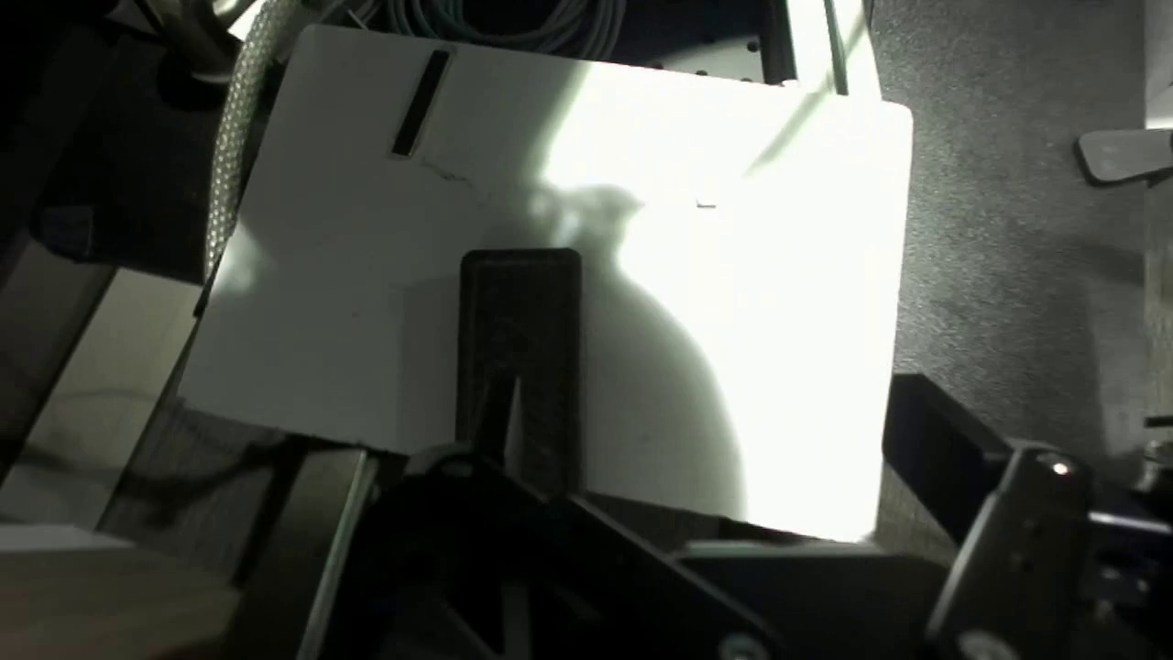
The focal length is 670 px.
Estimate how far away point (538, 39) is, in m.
0.373
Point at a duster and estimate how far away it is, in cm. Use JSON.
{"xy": [520, 339], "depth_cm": 25.2}
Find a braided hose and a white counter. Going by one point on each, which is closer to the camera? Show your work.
Braided hose: pixel (241, 137), depth ≈ 34.2 cm
White counter: pixel (293, 331), depth ≈ 30.0 cm
Compare the depths: 30.0 < 34.2
Closer to the camera: white counter
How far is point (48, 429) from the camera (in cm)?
126.4
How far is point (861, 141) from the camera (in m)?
0.306
